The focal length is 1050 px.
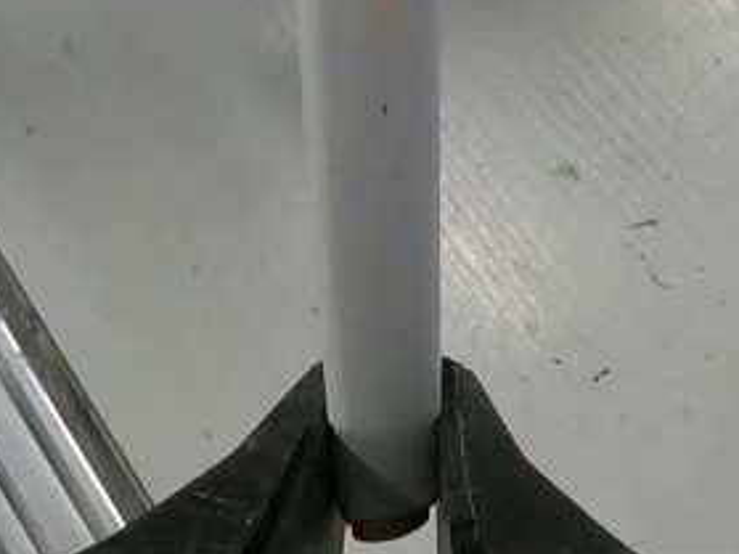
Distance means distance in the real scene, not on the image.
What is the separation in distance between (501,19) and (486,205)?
0.07 m

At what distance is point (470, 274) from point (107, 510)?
0.607 feet

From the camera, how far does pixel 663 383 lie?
33.8 centimetres

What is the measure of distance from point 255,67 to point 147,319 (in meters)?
0.11

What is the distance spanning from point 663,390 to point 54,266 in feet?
0.85

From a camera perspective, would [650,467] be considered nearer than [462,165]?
Yes

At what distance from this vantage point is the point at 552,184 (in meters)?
0.35

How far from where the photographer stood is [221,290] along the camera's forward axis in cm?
41.4

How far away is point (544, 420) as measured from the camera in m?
0.36

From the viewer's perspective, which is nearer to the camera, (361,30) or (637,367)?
(361,30)

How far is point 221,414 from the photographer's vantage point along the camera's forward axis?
41.4 cm

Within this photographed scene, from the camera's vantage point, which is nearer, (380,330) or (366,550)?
(380,330)

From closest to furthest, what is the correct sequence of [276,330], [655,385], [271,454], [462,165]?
1. [271,454]
2. [655,385]
3. [462,165]
4. [276,330]

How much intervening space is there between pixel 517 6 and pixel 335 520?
0.27m

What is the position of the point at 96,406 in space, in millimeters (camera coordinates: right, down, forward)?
(-113, 54, 442)

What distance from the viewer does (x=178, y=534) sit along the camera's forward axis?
0.09 meters

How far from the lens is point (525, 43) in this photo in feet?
1.18

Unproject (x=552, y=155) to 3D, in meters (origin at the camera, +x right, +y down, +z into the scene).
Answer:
(0.063, -0.042, 0.354)

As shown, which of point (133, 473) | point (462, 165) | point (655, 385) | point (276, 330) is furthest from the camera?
point (133, 473)

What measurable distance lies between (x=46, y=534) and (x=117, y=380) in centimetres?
7.6

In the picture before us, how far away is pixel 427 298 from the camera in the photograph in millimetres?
108

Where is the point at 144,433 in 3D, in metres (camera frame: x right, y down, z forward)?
(-0.091, 0.063, 0.430)

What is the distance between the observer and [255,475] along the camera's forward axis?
0.339 ft
